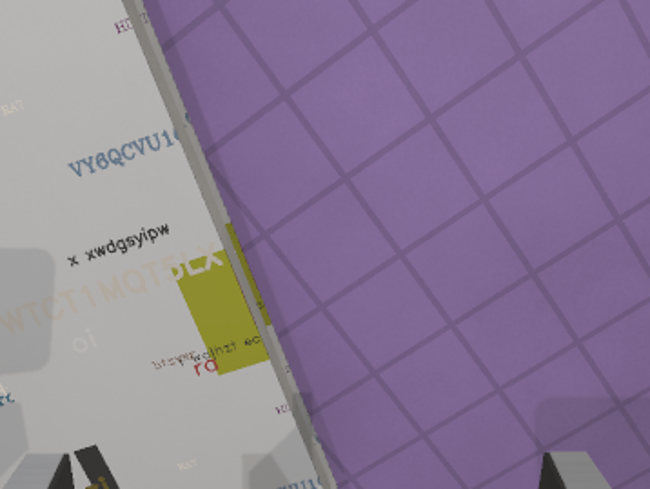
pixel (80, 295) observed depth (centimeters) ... 16.2
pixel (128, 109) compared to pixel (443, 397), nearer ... pixel (128, 109)
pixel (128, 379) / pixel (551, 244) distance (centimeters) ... 10.4
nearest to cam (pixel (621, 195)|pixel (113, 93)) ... pixel (113, 93)
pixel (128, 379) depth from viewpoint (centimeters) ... 17.0
